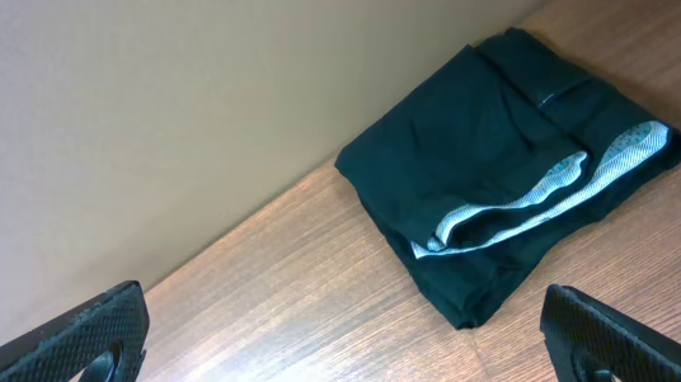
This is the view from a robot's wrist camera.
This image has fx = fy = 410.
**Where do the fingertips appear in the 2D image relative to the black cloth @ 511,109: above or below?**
Below.

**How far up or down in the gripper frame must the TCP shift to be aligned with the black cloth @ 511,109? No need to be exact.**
Down: 7 cm.

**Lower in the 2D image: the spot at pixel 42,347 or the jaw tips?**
The spot at pixel 42,347.

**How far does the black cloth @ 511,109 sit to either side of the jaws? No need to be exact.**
Right: 17 cm.

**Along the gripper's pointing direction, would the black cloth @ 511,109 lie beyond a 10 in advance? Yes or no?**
Yes.

